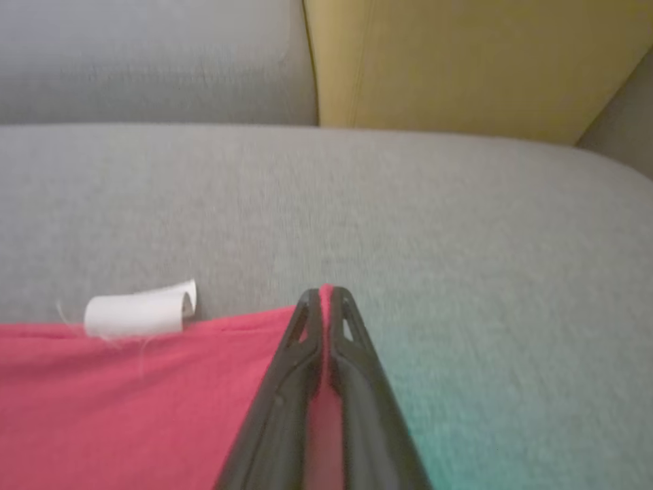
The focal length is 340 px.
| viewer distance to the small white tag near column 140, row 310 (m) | 0.124 |
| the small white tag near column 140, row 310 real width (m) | 0.017 |
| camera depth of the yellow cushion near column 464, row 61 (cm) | 29.2 |
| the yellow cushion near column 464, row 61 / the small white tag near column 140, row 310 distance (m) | 0.326 |
